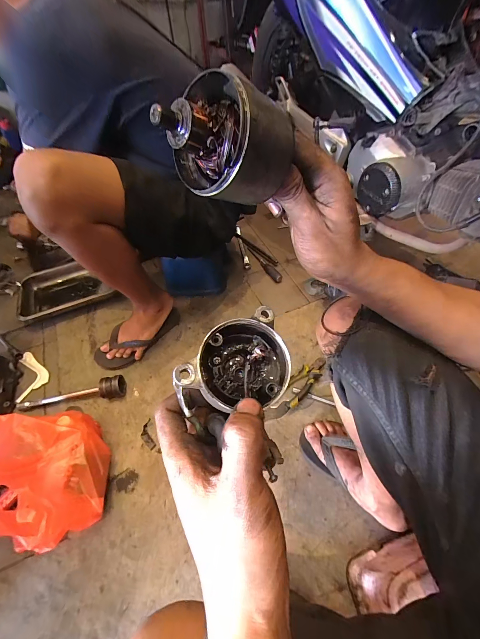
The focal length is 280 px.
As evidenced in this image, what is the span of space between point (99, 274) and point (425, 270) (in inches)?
39.19

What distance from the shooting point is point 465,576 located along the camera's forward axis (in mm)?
288

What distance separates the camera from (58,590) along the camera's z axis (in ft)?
1.708

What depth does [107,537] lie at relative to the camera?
569 millimetres

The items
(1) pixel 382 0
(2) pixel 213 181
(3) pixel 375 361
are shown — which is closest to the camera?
(2) pixel 213 181

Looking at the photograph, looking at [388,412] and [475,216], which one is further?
[475,216]

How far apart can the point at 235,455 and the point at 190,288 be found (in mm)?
824

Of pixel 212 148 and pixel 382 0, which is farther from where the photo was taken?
pixel 382 0

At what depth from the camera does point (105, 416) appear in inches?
28.17

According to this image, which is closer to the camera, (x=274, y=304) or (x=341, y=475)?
(x=341, y=475)

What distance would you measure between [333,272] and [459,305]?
0.523 ft

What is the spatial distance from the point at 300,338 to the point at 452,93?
24.54 inches

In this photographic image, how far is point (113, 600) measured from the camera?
0.511 meters

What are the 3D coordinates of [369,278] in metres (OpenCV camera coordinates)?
(0.118, -0.037, 0.257)

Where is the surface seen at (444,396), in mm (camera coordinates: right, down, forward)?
(217, 82, 300)

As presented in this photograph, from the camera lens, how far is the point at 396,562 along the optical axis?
456mm

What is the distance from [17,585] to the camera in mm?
527

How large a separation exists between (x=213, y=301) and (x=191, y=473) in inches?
31.01

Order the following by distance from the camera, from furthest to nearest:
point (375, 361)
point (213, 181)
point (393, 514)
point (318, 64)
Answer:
point (318, 64) → point (393, 514) → point (375, 361) → point (213, 181)

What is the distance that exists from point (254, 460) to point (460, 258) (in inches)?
46.35

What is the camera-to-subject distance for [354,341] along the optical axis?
1.024 ft

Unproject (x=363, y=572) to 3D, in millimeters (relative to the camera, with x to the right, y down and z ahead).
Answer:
(212, 437, 488)

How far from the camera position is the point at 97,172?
46.1 centimetres
